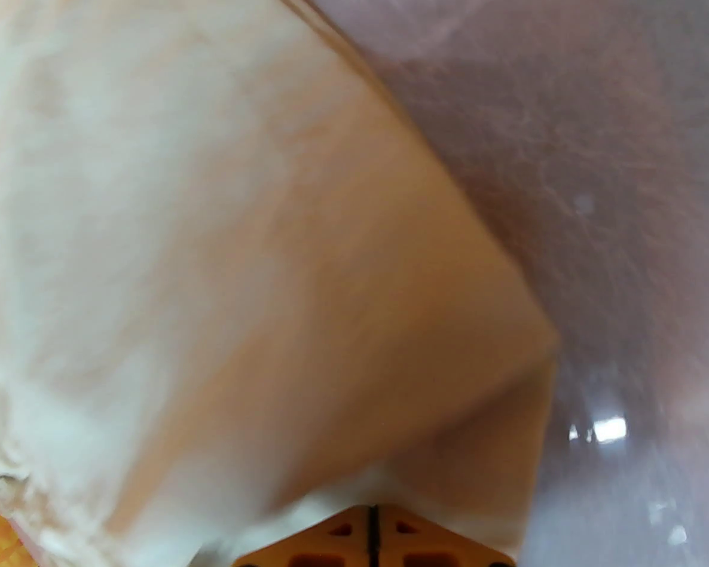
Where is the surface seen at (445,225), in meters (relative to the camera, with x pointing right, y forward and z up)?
(0.018, 0.080, 0.012)

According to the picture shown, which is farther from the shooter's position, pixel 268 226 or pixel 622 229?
pixel 268 226

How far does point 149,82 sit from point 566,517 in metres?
0.169

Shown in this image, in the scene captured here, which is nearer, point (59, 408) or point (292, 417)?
point (292, 417)

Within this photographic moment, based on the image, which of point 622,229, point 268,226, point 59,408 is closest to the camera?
point 622,229

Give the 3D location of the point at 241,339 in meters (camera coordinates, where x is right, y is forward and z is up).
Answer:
(-0.028, 0.095, -0.014)

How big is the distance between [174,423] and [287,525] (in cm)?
4.4

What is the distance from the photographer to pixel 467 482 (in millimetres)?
84

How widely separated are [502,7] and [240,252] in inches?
3.29

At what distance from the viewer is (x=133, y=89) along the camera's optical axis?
9.6 centimetres

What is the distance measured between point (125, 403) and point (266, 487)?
5.5 cm

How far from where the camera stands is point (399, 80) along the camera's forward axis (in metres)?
0.076

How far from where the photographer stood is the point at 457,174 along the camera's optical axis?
3.04 inches

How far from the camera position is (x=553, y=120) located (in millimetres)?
69

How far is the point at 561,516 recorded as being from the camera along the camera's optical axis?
0.081 metres

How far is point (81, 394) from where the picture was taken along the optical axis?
0.373ft

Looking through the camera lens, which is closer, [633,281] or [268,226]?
[633,281]

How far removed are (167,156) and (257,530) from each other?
0.354 ft

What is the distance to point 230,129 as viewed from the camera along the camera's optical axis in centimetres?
8.9

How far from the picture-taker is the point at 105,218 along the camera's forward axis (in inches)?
4.14

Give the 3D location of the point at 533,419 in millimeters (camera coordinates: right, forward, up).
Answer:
(40, 80, -30)

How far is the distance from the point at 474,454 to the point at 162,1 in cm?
15.7

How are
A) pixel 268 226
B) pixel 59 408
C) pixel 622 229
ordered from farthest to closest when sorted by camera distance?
pixel 59 408, pixel 268 226, pixel 622 229
